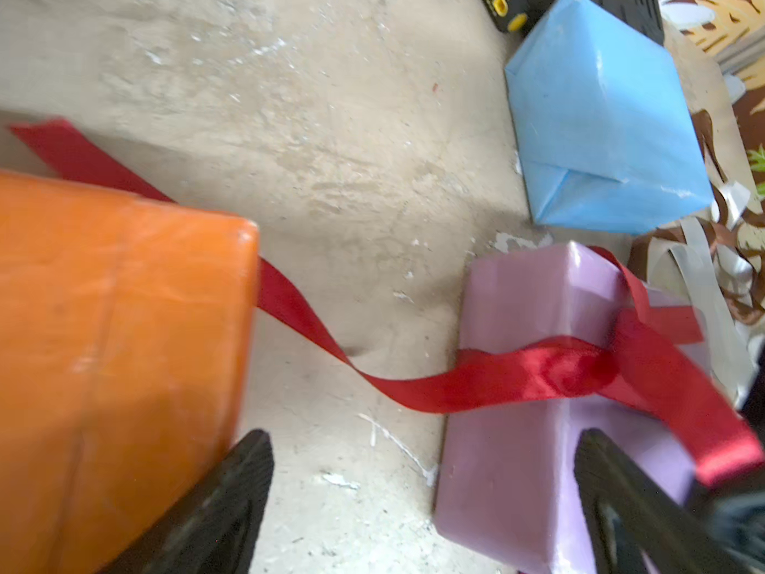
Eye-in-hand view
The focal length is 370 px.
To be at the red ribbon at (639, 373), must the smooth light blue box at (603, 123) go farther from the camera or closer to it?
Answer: closer
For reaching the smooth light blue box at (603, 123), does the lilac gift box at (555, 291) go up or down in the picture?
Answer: up
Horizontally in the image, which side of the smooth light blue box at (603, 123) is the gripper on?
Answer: left
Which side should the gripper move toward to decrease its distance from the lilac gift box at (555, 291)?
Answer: right
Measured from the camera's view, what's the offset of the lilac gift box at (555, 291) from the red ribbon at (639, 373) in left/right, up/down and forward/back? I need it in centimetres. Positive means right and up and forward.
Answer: [-2.2, 2.6, 3.2]
